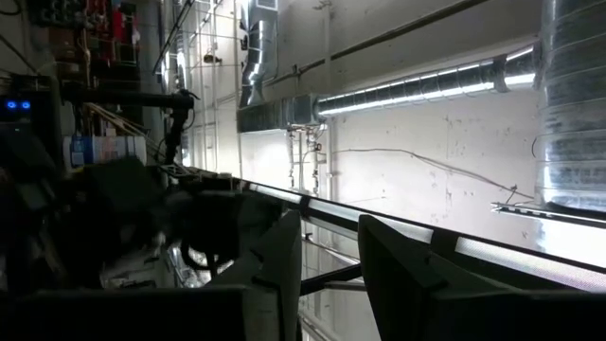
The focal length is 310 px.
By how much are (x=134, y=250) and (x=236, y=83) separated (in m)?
4.420

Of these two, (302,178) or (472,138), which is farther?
(302,178)

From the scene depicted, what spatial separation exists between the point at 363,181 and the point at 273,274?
8.998 feet

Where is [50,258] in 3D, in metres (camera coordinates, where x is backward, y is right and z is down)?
(-0.207, -0.174, 0.058)

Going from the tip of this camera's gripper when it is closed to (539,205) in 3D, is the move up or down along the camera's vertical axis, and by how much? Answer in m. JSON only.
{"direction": "down", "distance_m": 0.125}

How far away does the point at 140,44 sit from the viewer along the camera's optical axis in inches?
171.75

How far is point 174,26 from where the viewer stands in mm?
4564

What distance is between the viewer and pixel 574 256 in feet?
3.977

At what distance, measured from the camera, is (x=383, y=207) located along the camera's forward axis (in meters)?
2.573

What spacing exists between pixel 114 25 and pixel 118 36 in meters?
0.140

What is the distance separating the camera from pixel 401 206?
242.9 centimetres

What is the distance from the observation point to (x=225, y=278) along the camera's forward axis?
0.062m

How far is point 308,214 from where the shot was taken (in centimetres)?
211.5

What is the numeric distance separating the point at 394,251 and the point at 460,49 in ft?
7.671

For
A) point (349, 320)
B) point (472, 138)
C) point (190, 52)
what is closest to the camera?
point (472, 138)

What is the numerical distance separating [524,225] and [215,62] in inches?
177.26

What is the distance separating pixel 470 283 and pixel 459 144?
2.220 m

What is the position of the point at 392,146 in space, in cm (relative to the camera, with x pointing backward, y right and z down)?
(-248.8, 70.4, -21.7)

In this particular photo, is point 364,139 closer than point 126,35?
Yes

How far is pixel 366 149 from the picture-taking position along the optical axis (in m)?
2.711

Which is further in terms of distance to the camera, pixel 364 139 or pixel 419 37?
pixel 364 139

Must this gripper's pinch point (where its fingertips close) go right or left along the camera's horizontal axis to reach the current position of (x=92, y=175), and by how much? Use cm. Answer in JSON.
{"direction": "left", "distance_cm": 16.3}

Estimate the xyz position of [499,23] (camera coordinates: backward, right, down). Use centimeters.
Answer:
(-182.0, 116.3, -89.9)

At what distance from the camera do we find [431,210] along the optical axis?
222.2cm

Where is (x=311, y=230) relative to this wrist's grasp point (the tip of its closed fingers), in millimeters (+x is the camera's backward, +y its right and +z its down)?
(-2975, 44, 558)

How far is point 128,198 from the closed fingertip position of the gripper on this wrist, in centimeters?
17.8

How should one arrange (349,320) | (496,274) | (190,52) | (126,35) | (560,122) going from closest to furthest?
1. (496,274)
2. (560,122)
3. (349,320)
4. (126,35)
5. (190,52)
